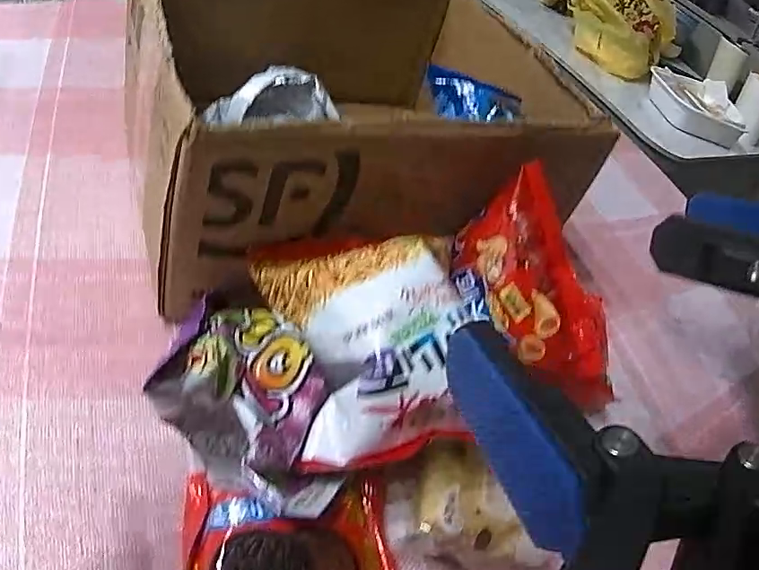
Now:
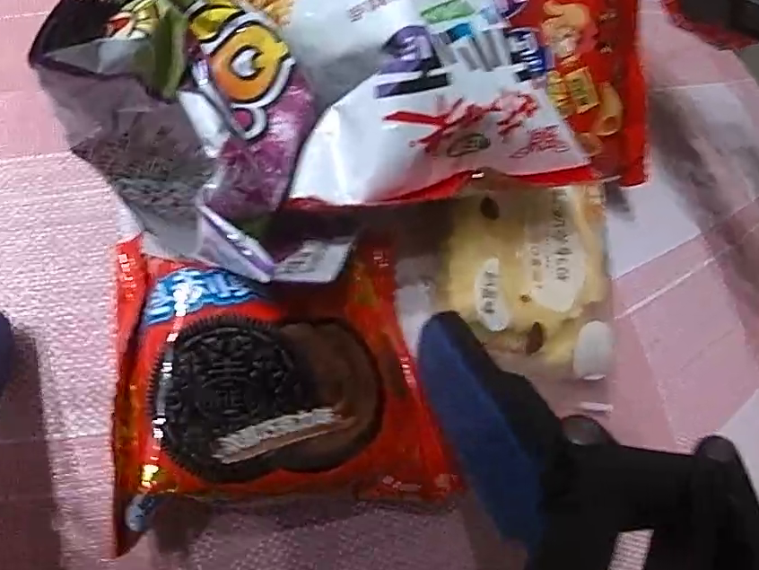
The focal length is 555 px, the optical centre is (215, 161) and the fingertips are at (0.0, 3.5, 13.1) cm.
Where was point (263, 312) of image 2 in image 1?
[284, 525]
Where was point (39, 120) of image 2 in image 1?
[127, 372]
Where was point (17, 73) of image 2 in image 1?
[108, 332]
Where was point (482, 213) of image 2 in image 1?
[453, 450]
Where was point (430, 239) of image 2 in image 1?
[412, 468]
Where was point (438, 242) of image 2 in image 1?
[418, 471]
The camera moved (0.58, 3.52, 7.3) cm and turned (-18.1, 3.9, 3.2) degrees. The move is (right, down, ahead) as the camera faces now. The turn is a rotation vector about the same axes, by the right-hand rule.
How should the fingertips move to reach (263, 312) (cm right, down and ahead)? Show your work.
Match in image 1: (284, 525)
Lens distortion: too large to triangulate
Estimated depth ≈ 12.0 cm
Right of the camera = (x - centre x) · depth / focal length = (263 - 215) · 12.0 / 555 = 1.0 cm
Down from the camera = (y - centre y) · depth / focal length = (312 - 161) · 12.0 / 555 = 3.3 cm
From the fingertips = (right, down, depth) - fingertips = (1.0, 3.3, 12.0) - (0.0, 3.5, 13.1) = (1.0, -0.2, -1.1) cm
If I closed now, would that point be between the fingertips? yes
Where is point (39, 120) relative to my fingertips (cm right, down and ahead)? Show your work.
Match in image 1: (127, 372)
Lens distortion: too large to triangulate
Estimated depth ≈ 18.6 cm
Right of the camera ≈ -6.1 cm
Down from the camera ≈ -1.4 cm
From the fingertips = (right, down, depth) - fingertips = (-6.1, -1.4, 18.6) - (0.0, 3.5, 13.1) = (-6.1, -4.9, 5.5) cm
If I closed now, would that point be between the fingertips? no
